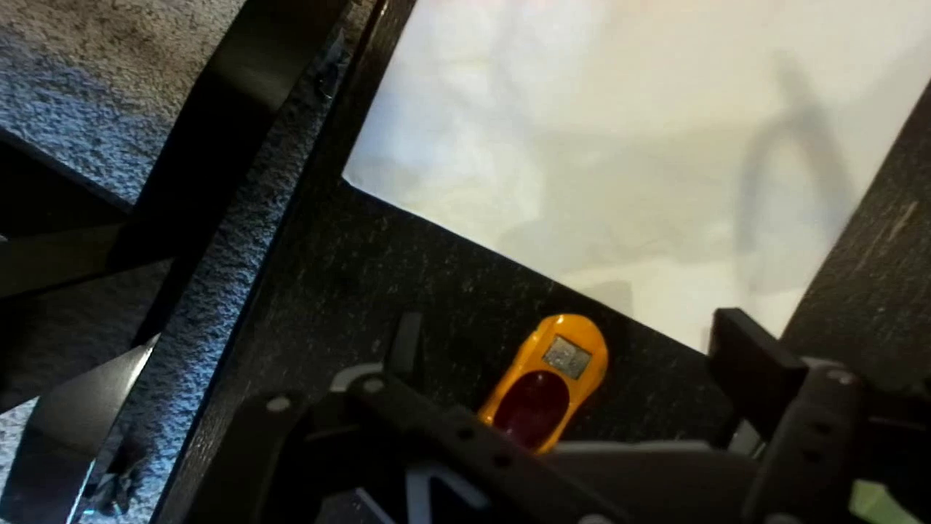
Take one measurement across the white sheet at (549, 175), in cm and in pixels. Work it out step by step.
Actual span ≈ 18.4 cm
Endpoints: (342, 175), (875, 175)
Span in the image = 875 − 342 = 533 px
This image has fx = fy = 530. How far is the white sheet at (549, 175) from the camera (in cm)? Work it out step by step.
Depth = focal length × actual span ÷ span in the image = 530 × 18.4 ÷ 533 = 18.3 cm
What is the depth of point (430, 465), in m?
0.090
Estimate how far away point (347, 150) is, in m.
0.185
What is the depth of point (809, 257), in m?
0.189
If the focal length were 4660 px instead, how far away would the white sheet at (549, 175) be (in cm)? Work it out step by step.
Depth = focal length × actual span ÷ span in the image = 4660 × 18.4 ÷ 533 = 160.9 cm
